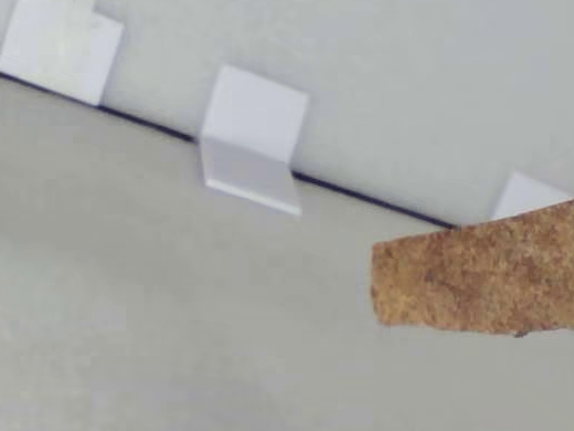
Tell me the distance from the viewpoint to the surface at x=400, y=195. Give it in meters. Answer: About 0.663 m.
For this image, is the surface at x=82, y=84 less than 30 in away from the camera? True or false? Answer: True.
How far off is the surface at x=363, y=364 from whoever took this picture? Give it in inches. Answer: About 19.9 in.
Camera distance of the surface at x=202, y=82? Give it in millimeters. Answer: About 601 mm.
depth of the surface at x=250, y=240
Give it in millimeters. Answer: About 534 mm.
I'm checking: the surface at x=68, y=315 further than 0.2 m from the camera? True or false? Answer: True.
